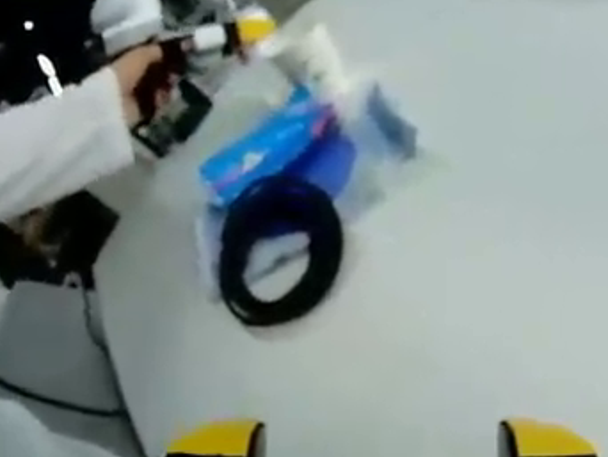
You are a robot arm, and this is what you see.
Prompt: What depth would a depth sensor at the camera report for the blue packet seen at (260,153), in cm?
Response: 29.7

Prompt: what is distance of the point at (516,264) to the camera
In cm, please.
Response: 16.6

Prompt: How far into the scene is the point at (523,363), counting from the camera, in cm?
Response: 13.7

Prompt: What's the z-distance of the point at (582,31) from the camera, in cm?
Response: 22.0

